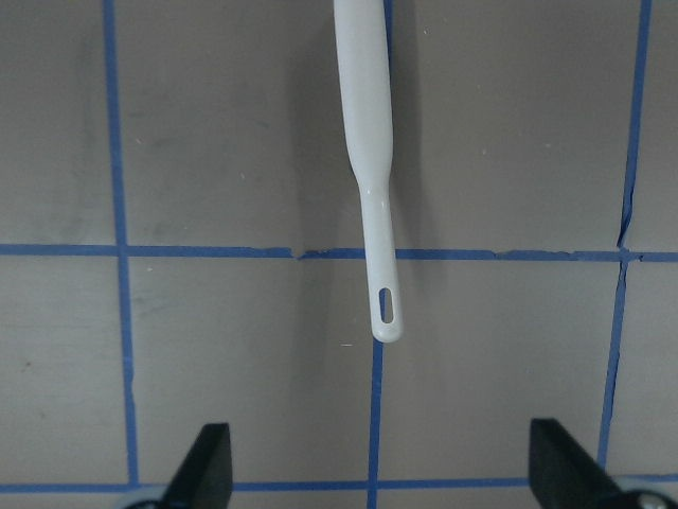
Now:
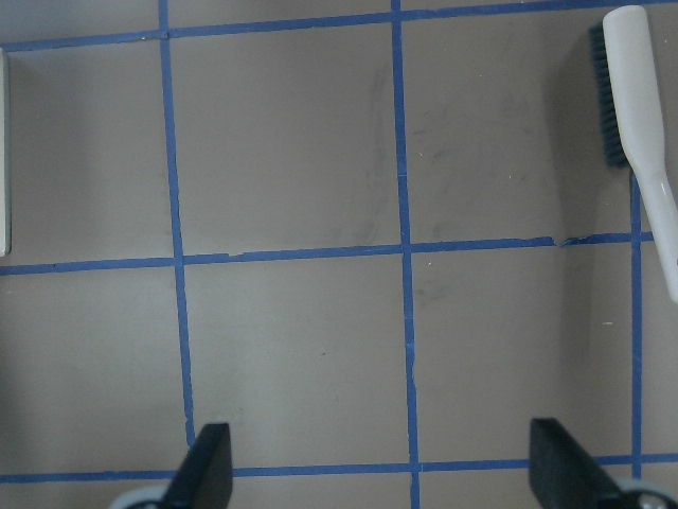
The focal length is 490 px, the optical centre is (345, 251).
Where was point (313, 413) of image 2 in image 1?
[17, 427]
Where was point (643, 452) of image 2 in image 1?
[380, 478]
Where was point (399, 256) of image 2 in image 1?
[115, 258]
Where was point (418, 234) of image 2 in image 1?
[137, 235]
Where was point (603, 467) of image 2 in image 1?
[337, 491]
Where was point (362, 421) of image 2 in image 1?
[74, 438]
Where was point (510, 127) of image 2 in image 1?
[243, 118]
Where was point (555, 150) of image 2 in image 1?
[295, 149]
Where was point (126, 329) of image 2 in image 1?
out of view
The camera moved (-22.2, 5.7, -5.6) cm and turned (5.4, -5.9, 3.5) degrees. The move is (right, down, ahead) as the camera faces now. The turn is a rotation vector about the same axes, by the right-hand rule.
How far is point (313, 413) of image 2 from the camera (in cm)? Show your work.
Same point in image 1: (17, 427)
Lens distortion: small
Without the rotation = (17, 427) rotated by (-5.4, 5.9, -3.5) degrees = (87, 487)
Shift in x = 87 - 313 = -226 px
Pixels from centre = 87 - 345 = -258 px
Depth = (focal length * move right - pixels from centre * move ahead) / shift = (490 * (-22.2) - (-258) * (-5.6)) / (-226) = (-10878 - 1444.8) / (-226) = -12322.8 / (-226) = 54.5 cm
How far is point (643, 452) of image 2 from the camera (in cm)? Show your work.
Same point in image 1: (380, 478)
Lens distortion: small
Without the rotation = (380, 478) rotated by (-5.4, 5.9, -3.5) degrees = (451, 536)
Shift in x = 451 - 643 = -192 px
Pixels from centre = 451 - 345 = 106 px
Depth = (focal length * move right - pixels from centre * move ahead) / shift = (490 * (-22.2) - 106 * (-5.6)) / (-192) = (-10878 - (-593.6)) / (-192) = -10284.4 / (-192) = 53.6 cm
